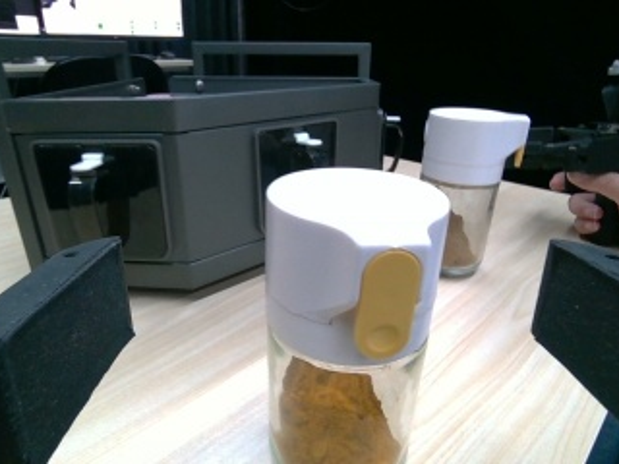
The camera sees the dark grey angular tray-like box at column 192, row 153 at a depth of 25.8 centimetres.
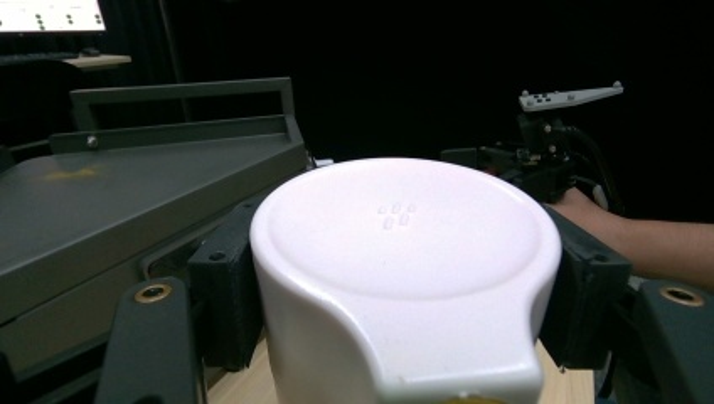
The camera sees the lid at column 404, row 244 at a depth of 7.3 centimetres.
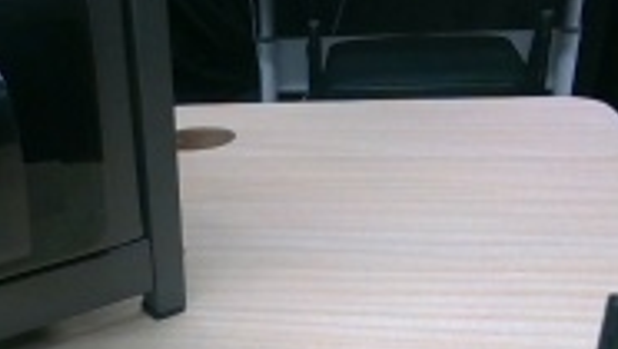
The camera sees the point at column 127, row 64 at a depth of 34.7 centimetres.
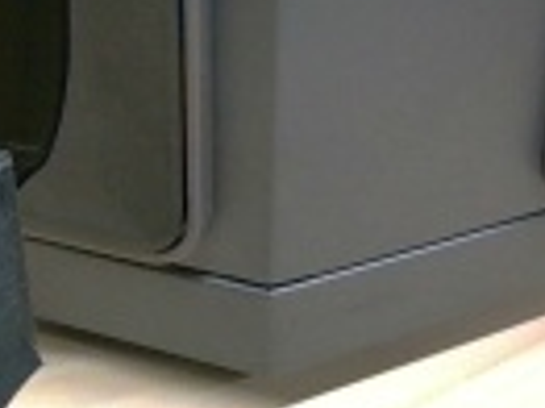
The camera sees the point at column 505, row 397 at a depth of 17.7 centimetres.
